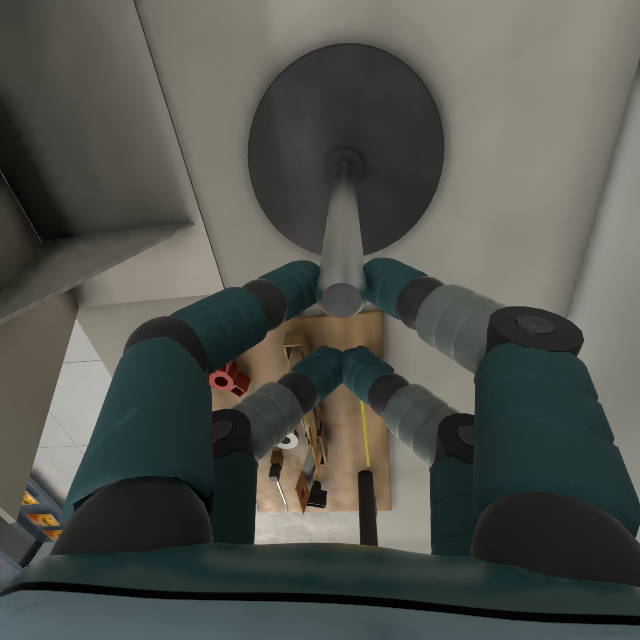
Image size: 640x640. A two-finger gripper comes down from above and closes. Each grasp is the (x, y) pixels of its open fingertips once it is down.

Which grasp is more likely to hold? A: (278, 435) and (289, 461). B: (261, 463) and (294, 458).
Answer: B

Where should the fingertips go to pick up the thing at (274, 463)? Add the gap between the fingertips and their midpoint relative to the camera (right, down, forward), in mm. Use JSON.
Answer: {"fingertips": [[266, 461], [288, 459]], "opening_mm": 37, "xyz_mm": [-67, 221, 540]}

